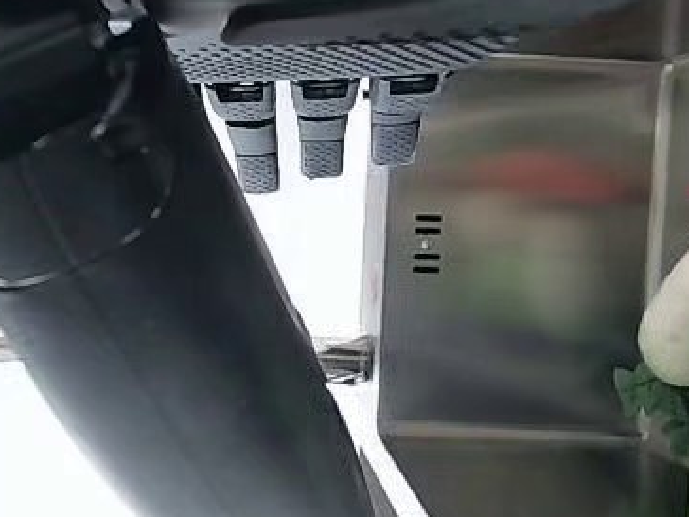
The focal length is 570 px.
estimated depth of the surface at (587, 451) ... 45.7 cm
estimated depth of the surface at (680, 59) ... 43.2 cm
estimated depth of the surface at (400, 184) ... 43.2 cm
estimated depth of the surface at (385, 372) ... 44.5 cm
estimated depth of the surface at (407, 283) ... 44.0 cm
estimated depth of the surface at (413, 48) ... 7.4 cm
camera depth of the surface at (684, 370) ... 39.0 cm
